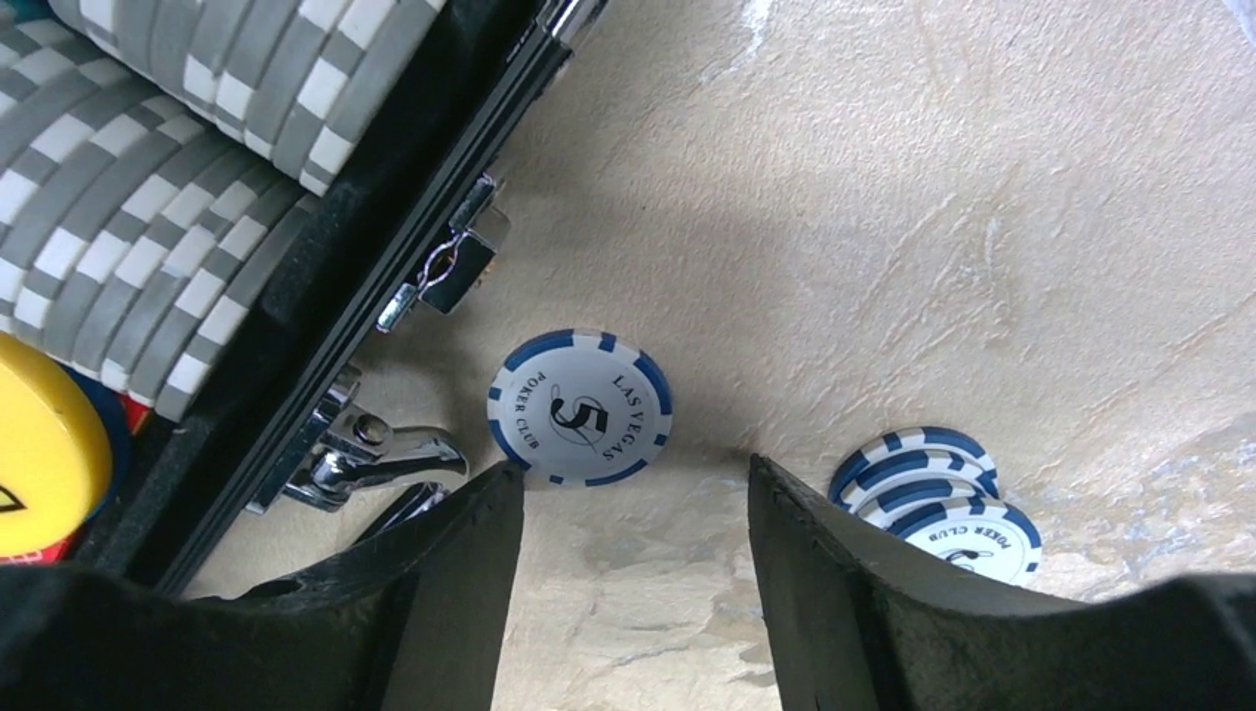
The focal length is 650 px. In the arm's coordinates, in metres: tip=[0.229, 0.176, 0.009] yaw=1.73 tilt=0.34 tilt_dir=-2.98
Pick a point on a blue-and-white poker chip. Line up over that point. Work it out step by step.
Blue-and-white poker chip: at (578, 393)
Spot straight below the gripper: (631, 471)
Offset right in the image ≈ -0.011 m
Offset up in the image ≈ 0.022 m
Image right, in the arm's axes = (cos(yaw), sin(yaw)) = (cos(1.73), sin(1.73)) = (-0.159, 0.987)
Image up, in the arm's axes = (-sin(yaw), cos(yaw)) = (-0.987, -0.159)
Move = offset right · image right + offset up · image up = -0.011 · (-0.159, 0.987) + 0.022 · (-0.987, -0.159) = (-0.020, -0.014) m
New position = tip + move = (0.229, 0.176) + (-0.020, -0.014) = (0.209, 0.162) m
Distance to move = √((-0.020)² + (-0.014)²) = 0.024 m
Lined up before the move (within 0.02 m)? 0.024 ≥ 0.02, so no
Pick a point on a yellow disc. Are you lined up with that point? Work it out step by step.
Yellow disc: at (54, 440)
Spot straight below the gripper: (631, 471)
Offset right in the image ≈ -0.085 m
Offset up in the image ≈ 0.037 m
Image right, in the arm's axes = (cos(yaw), sin(yaw)) = (cos(1.73), sin(1.73)) = (-0.159, 0.987)
Image up, in the arm's axes = (-sin(yaw), cos(yaw)) = (-0.987, -0.159)
Move = offset right · image right + offset up · image up = -0.085 · (-0.159, 0.987) + 0.037 · (-0.987, -0.159) = (-0.023, -0.090) m
New position = tip + move = (0.229, 0.176) + (-0.023, -0.090) = (0.206, 0.086) m
Distance to move = √((-0.023)² + (-0.090)²) = 0.093 m
Lined up (within 0.02 m)? 0.093 ≥ 0.02, so no
